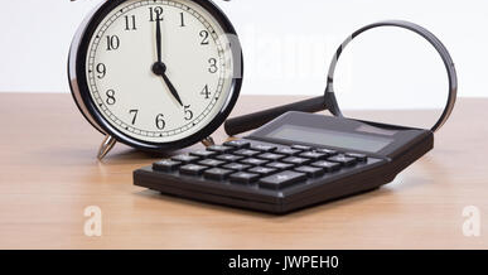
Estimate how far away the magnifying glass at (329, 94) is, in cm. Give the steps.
Opposite edges: (227, 119), (451, 113)
Physical span ≈ 14.1 cm
Span in the image = √((451 - 227)² + (119 - 113)²) = 224 px
Focal length ≈ 1490 px
Depth = focal length · physical span / span in the image = 1490 · 14.1 / 224 = 93.8 cm
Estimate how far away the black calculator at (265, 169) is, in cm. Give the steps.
Opposite edges: (176, 195), (427, 129)
Physical span ≈ 13.5 cm
Span in the image = √((427 - 176)² + (195 - 129)²) = 260 px
Depth = focal length · physical span / span in the image = 1490 · 13.5 / 260 = 77.4 cm
